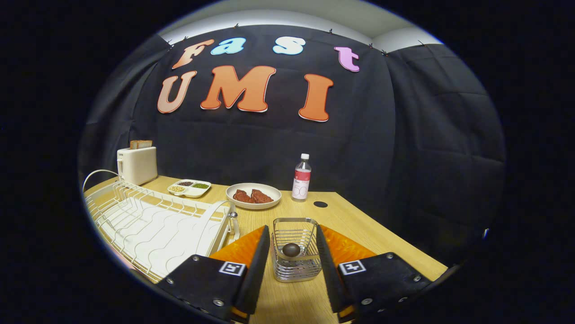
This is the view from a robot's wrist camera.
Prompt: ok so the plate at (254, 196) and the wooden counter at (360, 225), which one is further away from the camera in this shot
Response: The plate

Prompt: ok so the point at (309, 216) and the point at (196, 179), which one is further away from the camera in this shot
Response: The point at (196, 179)

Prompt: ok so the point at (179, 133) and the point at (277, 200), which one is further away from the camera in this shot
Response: The point at (179, 133)

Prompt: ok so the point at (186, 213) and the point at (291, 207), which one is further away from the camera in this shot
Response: The point at (291, 207)

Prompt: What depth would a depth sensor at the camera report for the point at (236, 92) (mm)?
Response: Approximately 577 millimetres

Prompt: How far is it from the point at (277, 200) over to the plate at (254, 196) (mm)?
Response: Approximately 90 millimetres

